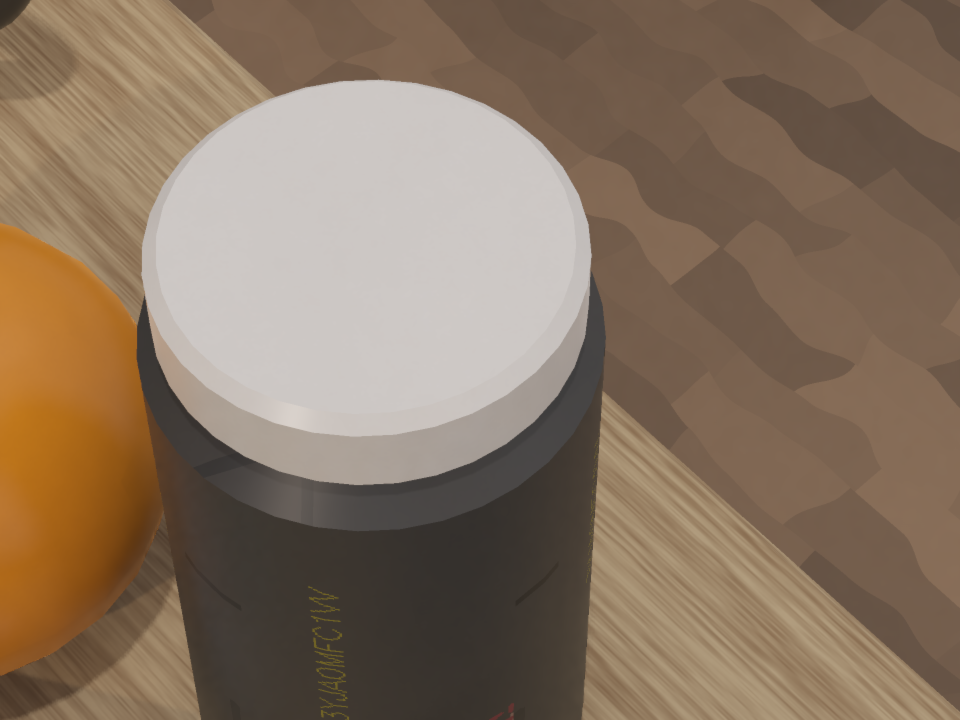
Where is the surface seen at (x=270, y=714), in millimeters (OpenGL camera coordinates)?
(-31, -52, -400)

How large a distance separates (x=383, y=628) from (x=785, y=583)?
120 millimetres

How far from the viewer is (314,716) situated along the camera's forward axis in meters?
0.394

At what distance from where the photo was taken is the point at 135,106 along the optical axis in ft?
1.752

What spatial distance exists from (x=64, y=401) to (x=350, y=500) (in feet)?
0.276

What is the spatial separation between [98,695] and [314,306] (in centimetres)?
13.7

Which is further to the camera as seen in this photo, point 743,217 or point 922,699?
point 743,217

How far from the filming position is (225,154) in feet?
1.181

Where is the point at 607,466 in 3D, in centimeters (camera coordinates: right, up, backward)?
(2.3, -1.9, -48.5)

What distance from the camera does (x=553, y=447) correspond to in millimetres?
357

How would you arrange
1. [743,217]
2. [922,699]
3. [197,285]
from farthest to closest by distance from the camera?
1. [743,217]
2. [922,699]
3. [197,285]

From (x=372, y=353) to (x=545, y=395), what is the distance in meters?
0.024

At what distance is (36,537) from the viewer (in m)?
0.416

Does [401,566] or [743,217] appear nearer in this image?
[401,566]

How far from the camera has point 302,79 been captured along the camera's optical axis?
5.768 ft

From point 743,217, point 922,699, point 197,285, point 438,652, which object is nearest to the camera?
point 197,285

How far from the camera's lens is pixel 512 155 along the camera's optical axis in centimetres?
36.0

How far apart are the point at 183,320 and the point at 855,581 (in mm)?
1229

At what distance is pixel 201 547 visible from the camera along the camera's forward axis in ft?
1.224

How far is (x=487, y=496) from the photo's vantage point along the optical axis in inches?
13.87

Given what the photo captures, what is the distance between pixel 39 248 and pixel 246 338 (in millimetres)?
104

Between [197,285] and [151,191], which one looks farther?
[151,191]

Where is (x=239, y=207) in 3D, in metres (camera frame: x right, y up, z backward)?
(-0.031, 0.020, -0.355)
